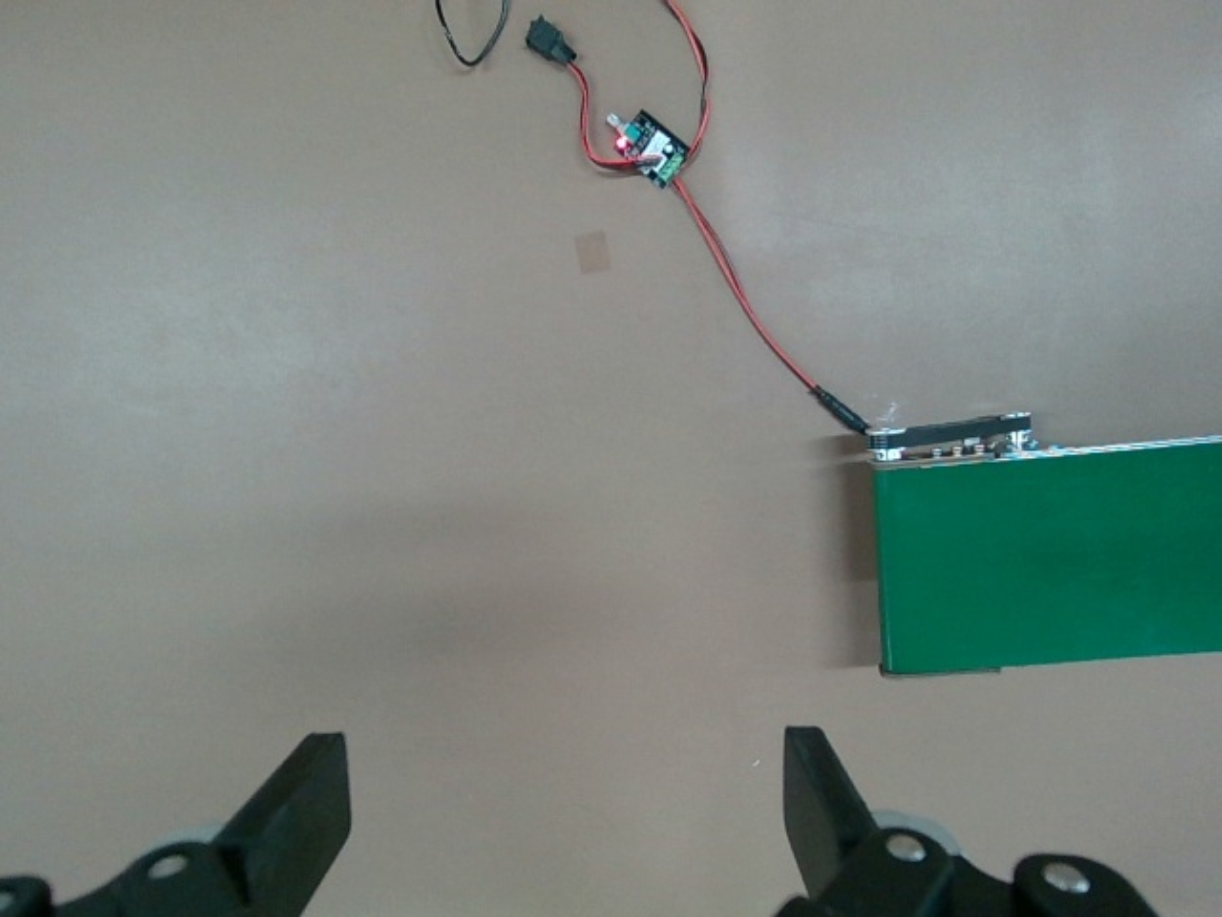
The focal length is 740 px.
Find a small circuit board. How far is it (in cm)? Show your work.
Pixel: (646, 138)
Endpoints: (613, 114), (679, 171)
Span in pixels = sqrt((679 - 613)**2 + (171 - 114)**2) = 87 px
Real span ~ 6.6 cm
Distance from the camera = focal length * real span / span in pixels = 740 * 6.6 / 87 = 56.1 cm
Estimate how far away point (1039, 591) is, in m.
0.511
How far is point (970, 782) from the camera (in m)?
0.606
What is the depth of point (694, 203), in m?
0.558
